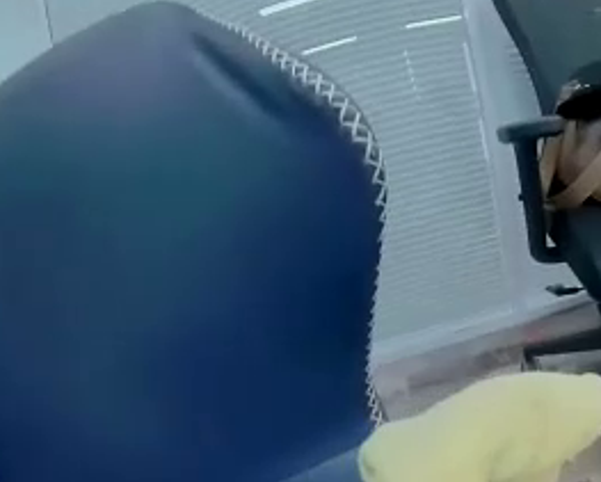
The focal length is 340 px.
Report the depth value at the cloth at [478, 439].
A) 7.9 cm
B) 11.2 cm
A
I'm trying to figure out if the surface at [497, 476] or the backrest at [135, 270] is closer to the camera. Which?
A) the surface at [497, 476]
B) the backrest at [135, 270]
A
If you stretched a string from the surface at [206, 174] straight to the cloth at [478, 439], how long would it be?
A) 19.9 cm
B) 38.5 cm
A
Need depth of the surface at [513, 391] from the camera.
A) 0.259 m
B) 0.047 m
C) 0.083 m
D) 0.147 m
C
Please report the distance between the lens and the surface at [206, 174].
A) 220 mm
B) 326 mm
A
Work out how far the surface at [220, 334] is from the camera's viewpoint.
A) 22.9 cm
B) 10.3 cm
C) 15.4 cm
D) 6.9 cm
A
